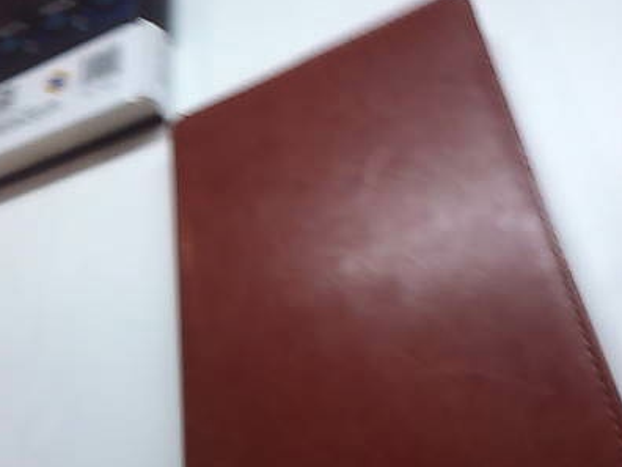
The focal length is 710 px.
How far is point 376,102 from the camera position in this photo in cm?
29.1

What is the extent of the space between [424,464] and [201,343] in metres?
0.099

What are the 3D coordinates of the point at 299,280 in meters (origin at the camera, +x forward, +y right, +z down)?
(0.268, -0.004, 0.018)

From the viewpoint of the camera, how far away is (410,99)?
0.931ft

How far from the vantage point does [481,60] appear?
27.8cm

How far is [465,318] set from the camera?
0.767 ft

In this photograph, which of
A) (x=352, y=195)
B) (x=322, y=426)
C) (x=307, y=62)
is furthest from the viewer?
(x=307, y=62)

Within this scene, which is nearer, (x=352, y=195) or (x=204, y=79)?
(x=352, y=195)

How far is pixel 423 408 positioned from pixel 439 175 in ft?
0.279

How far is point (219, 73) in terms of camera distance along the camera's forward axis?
371 millimetres

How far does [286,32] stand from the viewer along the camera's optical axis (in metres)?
0.362

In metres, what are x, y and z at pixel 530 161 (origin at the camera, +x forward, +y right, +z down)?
(0.273, 0.082, -0.027)

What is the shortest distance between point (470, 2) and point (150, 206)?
0.174 meters

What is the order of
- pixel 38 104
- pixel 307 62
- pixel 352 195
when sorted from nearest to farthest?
pixel 352 195 → pixel 307 62 → pixel 38 104

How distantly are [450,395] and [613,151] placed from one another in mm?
108

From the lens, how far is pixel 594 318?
0.779ft

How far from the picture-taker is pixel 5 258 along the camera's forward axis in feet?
1.245

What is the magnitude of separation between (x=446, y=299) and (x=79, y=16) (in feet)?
0.936

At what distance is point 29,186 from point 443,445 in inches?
11.15

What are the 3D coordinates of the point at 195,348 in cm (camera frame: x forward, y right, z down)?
(27.6, -4.5, 4.5)

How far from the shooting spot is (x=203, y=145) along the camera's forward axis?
12.75 inches

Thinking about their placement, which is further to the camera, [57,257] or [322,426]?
[57,257]

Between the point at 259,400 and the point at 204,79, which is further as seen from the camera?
the point at 204,79
